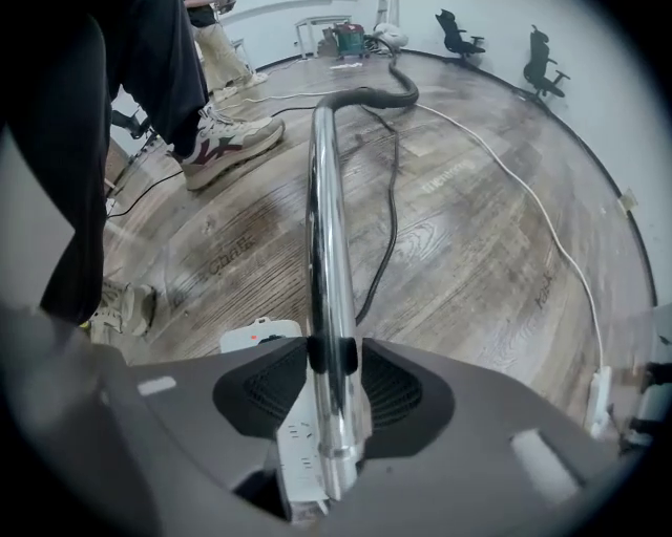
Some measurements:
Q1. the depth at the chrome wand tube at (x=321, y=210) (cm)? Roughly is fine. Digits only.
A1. 11

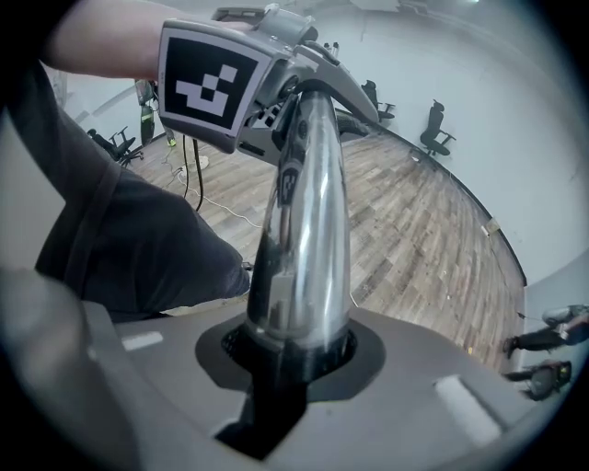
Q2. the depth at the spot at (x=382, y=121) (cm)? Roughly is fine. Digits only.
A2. 242

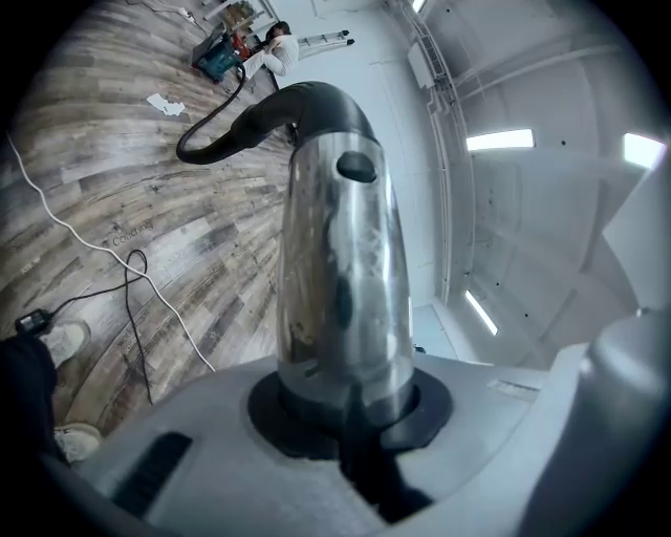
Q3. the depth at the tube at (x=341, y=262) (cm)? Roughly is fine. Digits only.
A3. 6

